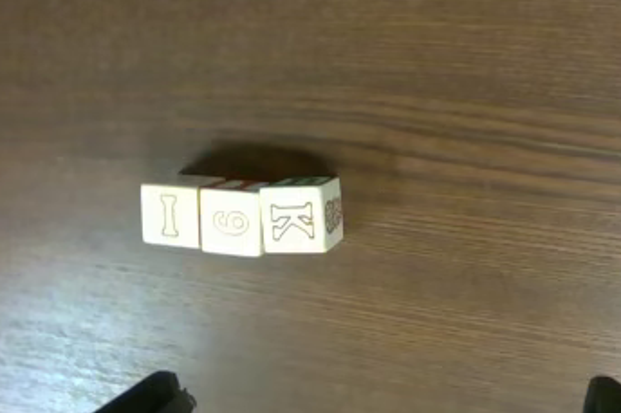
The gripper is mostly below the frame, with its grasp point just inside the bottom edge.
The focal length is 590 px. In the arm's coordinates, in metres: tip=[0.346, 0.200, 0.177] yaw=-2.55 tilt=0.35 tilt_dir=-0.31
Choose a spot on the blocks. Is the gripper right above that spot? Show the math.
Blocks: at (242, 217)
Spot straight below the gripper: (470, 206)
Offset right in the image ≈ -0.100 m
Offset up in the image ≈ -0.004 m
Image right, in the arm's axes = (cos(yaw), sin(yaw)) = (cos(-2.55), sin(-2.55)) = (-0.830, -0.558)
Image up, in the arm's axes = (-sin(yaw), cos(yaw)) = (0.558, -0.830)
Move = offset right × image right + offset up × image up = -0.100 × (-0.830, -0.558) + (-0.004) × (0.558, -0.830) = (0.081, 0.059) m
Goal = tip + move = (0.346, 0.200) + (0.081, 0.059) = (0.427, 0.259) m
Distance to move = √(0.081² + 0.059²) = 0.100 m
Lined up (within 0.02 m)? 0.100 ≥ 0.02, so no
